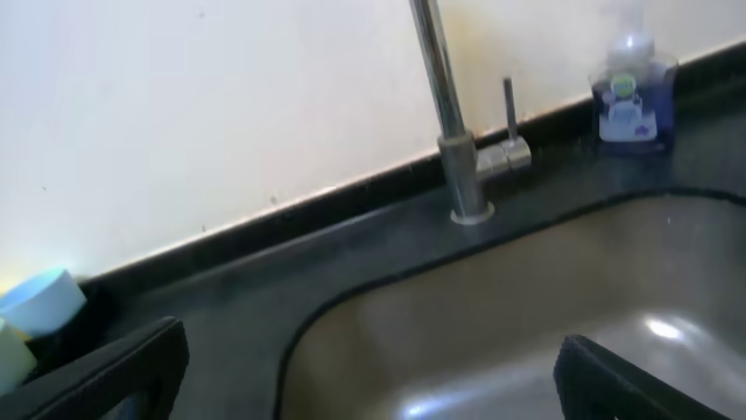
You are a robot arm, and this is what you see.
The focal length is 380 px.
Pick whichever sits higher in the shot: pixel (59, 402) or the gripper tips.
The gripper tips.
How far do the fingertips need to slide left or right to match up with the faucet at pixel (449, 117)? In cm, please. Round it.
Right by 7 cm.
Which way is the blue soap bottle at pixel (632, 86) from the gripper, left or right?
Right.
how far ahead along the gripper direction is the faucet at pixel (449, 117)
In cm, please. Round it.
30 cm.
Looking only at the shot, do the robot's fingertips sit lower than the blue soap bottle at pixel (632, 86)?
Yes.
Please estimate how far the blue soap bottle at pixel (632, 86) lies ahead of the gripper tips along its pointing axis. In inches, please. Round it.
14 in.
